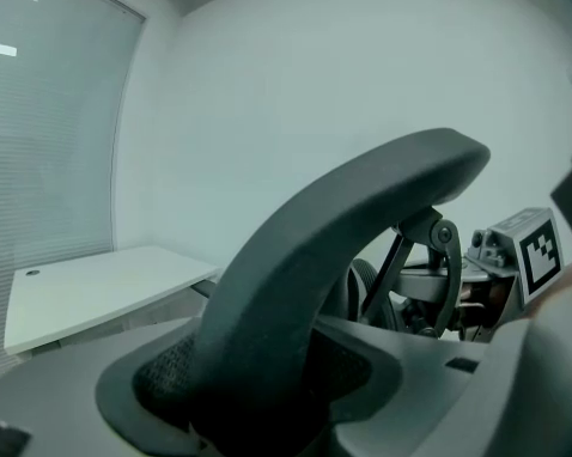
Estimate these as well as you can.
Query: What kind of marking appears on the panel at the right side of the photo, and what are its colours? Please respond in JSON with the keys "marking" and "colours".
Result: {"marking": "square fiducial-style pattern", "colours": ["black", "white"]}
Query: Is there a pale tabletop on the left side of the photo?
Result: Yes, there is.
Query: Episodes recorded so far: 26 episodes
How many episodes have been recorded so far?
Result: So far, 26 episodes have been recorded.
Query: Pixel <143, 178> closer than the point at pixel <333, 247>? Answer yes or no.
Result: no
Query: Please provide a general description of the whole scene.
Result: A large, dark, curved object dominates the foreground of an indoor room with plain, pale walls. A white tabletop stands to the left near a glazed or blind-covered panel, while mechanical parts and a black-and-white square marker are visible to the right. The image has a cool, greenish tint.
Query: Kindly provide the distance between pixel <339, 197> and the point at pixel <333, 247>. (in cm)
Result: That's roughly 1.9 centimeters.
